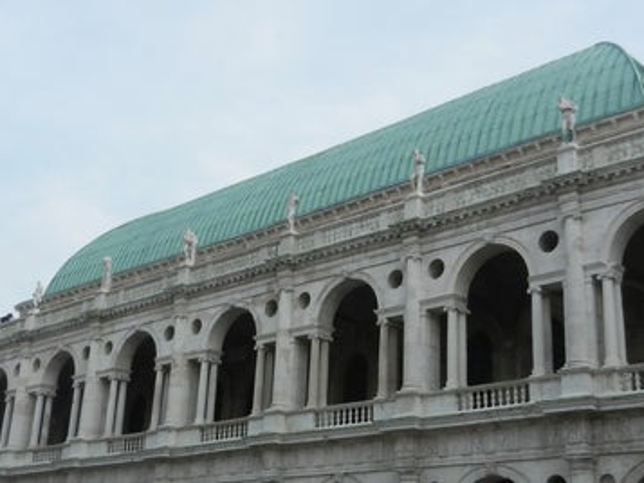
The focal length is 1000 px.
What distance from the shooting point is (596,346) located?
24.4m

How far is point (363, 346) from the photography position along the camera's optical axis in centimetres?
3656

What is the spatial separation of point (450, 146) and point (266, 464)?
13.4 metres

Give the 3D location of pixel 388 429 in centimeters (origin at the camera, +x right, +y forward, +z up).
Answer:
(183, 2727, -515)

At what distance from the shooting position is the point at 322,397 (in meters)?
30.8

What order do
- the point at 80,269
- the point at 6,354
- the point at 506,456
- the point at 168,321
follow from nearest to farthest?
the point at 506,456, the point at 168,321, the point at 6,354, the point at 80,269

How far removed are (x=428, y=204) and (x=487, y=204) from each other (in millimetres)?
2584

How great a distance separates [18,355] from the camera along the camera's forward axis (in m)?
43.6

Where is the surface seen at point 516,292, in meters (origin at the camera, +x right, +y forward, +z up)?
(6.43, 32.74, -1.70)

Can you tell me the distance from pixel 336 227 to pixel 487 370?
7075mm

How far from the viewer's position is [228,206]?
1843 inches

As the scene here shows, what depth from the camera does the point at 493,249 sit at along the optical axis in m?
27.9

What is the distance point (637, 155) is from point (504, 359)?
10.1 meters

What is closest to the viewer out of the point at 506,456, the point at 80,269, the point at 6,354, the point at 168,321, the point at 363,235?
the point at 506,456

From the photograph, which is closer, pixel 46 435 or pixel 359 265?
pixel 359 265

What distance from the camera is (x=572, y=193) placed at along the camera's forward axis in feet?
84.5

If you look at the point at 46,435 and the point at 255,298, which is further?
the point at 46,435

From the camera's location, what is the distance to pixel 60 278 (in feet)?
179

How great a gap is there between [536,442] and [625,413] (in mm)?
2527

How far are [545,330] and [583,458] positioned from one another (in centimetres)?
375

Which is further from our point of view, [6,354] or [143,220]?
[143,220]

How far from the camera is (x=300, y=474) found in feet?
98.1

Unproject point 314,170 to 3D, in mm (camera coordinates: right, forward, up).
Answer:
(-305, 43590, 3099)
